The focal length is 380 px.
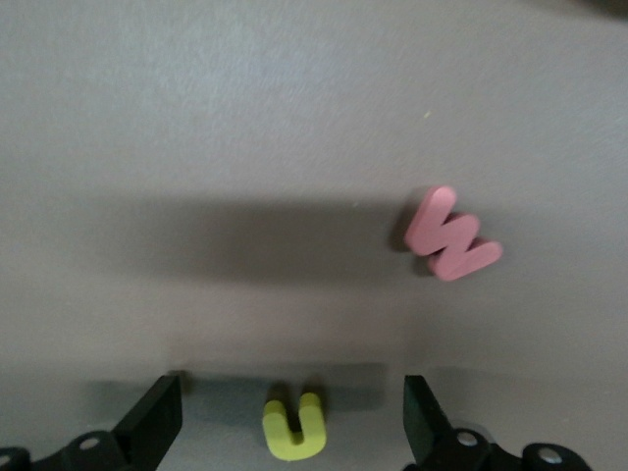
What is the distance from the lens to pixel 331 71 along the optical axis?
0.413 ft

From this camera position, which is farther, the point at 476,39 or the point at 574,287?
the point at 574,287

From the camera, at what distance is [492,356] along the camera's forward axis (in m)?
0.156

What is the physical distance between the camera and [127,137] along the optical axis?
125mm

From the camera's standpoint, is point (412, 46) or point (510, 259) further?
point (510, 259)

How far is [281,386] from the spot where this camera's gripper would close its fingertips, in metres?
0.015

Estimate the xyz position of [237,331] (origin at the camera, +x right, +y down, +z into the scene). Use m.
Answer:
(-0.030, 0.035, 0.144)

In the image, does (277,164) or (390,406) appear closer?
(277,164)

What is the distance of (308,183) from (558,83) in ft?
0.312

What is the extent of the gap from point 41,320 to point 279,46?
0.419 feet

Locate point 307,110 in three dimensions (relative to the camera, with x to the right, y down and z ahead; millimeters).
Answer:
(-3, -44, 128)

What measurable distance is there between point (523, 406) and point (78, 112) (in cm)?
20.5

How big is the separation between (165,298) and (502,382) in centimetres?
14.1

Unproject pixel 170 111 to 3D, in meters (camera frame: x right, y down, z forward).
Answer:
(-0.048, -0.042, 0.125)

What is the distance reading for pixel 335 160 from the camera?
13.3 cm

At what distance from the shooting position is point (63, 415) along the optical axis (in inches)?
5.72

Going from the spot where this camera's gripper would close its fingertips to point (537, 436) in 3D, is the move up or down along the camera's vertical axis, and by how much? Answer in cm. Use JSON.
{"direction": "down", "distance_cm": 2.5}

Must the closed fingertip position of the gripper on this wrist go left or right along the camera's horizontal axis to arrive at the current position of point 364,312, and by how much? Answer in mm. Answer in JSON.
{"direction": "right", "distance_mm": 29}

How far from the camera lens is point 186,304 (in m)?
0.140

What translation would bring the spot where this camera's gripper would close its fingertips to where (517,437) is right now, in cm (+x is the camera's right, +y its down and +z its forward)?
(9.9, 2.5, 0.2)

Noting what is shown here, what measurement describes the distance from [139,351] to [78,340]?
0.022 m

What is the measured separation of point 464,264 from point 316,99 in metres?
0.078

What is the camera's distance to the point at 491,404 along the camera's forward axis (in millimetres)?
161

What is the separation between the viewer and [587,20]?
5.08 inches

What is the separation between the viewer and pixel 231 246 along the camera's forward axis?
13.6 centimetres
